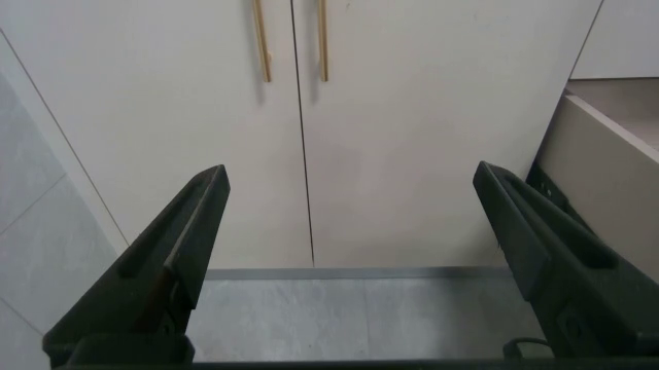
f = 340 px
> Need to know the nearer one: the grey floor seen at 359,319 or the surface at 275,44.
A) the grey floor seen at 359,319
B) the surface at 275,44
B)
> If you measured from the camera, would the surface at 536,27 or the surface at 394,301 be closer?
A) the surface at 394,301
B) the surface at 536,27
B)
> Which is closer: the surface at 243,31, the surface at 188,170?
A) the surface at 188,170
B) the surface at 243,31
B)
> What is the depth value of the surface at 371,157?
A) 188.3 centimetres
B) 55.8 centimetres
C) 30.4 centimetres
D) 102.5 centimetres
B)
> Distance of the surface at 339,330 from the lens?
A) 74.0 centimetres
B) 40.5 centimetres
A)
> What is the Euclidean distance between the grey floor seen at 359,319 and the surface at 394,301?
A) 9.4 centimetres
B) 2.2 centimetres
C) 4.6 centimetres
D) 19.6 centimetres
A)
